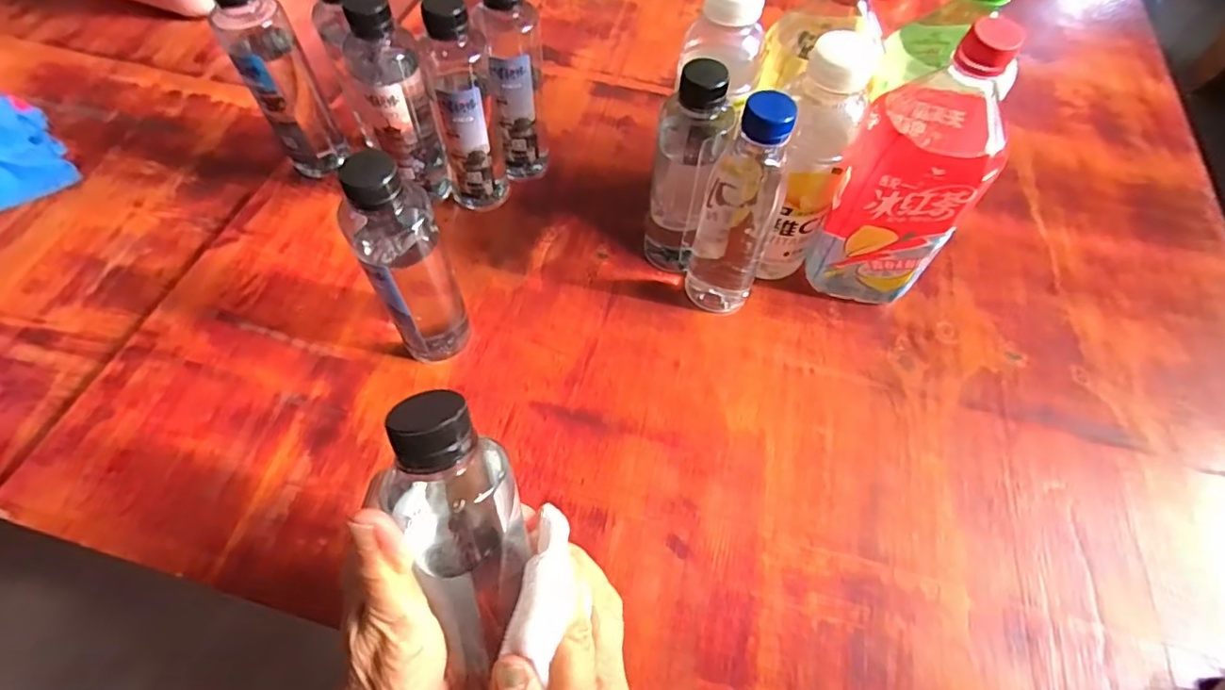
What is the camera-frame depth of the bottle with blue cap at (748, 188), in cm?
41.9
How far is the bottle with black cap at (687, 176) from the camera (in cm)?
44.9
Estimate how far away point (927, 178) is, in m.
0.382
